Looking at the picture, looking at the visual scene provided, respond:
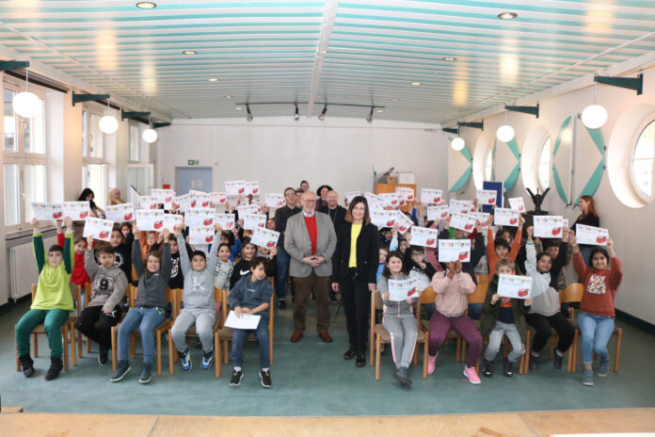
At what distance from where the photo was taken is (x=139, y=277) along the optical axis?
4.91 meters

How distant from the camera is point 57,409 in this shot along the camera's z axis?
12.8ft

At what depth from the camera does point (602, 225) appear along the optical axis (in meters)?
7.15

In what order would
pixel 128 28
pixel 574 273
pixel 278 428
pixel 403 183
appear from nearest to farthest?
pixel 278 428 → pixel 128 28 → pixel 574 273 → pixel 403 183

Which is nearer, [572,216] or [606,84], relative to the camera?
[606,84]

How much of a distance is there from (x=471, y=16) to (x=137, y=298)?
12.9 ft

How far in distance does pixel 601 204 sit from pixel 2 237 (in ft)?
25.7

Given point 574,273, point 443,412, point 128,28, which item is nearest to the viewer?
point 443,412

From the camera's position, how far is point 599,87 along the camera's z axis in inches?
285

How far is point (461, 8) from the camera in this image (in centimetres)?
444

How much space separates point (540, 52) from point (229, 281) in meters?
4.19

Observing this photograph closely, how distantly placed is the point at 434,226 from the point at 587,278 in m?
1.87

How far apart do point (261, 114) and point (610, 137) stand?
8.04m

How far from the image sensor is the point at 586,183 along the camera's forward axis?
7539 millimetres

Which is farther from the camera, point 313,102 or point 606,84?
point 313,102

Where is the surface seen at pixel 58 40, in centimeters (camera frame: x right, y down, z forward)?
(-279, -185, 545)

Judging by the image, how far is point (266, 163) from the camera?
13367 millimetres

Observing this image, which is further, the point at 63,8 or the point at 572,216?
the point at 572,216

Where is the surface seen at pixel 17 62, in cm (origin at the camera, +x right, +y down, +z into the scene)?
(-350, -176, 593)

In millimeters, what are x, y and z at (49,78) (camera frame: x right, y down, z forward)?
(-3862, -1941, 7289)

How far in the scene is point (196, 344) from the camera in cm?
539

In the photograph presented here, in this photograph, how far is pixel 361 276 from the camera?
4988 mm

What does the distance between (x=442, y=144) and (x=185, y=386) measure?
35.3 feet
